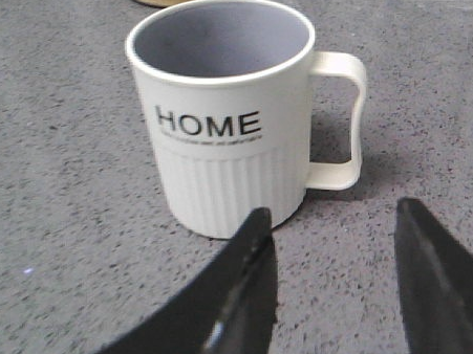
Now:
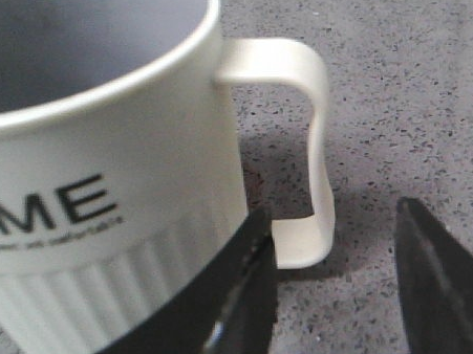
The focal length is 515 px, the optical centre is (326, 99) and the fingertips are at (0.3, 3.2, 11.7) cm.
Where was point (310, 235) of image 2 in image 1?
[344, 172]
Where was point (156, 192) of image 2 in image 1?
[273, 129]
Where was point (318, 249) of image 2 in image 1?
[349, 181]
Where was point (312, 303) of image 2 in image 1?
[342, 212]
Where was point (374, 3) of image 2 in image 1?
[397, 30]
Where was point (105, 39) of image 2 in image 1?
[241, 44]
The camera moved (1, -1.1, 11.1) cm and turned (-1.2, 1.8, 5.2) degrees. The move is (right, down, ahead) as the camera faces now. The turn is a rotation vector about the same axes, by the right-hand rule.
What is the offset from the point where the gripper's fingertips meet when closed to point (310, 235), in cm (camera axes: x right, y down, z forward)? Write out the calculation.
Same point in image 1: (344, 172)
Lens distortion: small
Without the rotation = (344, 172) rotated by (1.2, -1.8, -5.2) degrees = (334, 160)
Shift in y = 160 - 235 = -75 px
Pixels from centre = 160 - 99 = 61 px
Depth = (focal length * move down - pixels from centre * move ahead) / shift = (515 * (-1.1) - 61 * 11.1) / (-75) = (-566.5 - 677.1) / (-75) = -1243.6 / (-75) = 16.6 cm
Right of the camera = (x - centre x) * depth / focal length = (310 - 326) * 16.6 / 515 = -0.5 cm
Down from the camera = (y - centre y) * depth / focal length = (235 - 99) * 16.6 / 515 = 4.4 cm
Offset = (right, down, depth) - fingertips = (-0.5, 4.4, 16.6) - (0.3, 3.2, 11.7) = (-0.8, 1.2, 4.9) cm
If I closed now, would that point be between the fingertips? no
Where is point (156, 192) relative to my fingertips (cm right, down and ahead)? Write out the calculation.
Same point in image 1: (273, 129)
Lens distortion: small
Without the rotation = (273, 129) rotated by (1.2, -1.8, -5.2) degrees = (259, 124)
Shift in x = 259 - 156 = 103 px
Pixels from centre = 259 - 326 = -67 px
Depth = (focal length * move right - pixels from centre * move ahead) / shift = (515 * 1 - (-67) * 11.1) / 103 = (515 - (-743.7)) / 103 = 1258.7 / 103 = 12.2 cm
Right of the camera = (x - centre x) * depth / focal length = (156 - 326) * 12.2 / 515 = -4.0 cm
Down from the camera = (y - centre y) * depth / focal length = (192 - 99) * 12.2 / 515 = 2.2 cm
Offset = (right, down, depth) - fingertips = (-4.0, 2.2, 12.2) - (0.3, 3.2, 11.7) = (-4.3, -1.0, 0.5) cm
If I closed now, would that point be between the fingertips? maybe
